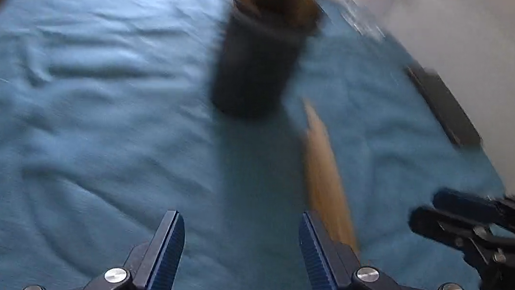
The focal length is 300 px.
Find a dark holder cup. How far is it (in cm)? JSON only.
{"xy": [262, 47], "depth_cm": 20.1}
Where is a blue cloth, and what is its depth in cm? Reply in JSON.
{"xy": [75, 123], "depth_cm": 21.0}
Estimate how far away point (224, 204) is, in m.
0.199
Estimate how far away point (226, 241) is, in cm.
18.2
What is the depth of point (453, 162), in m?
0.296
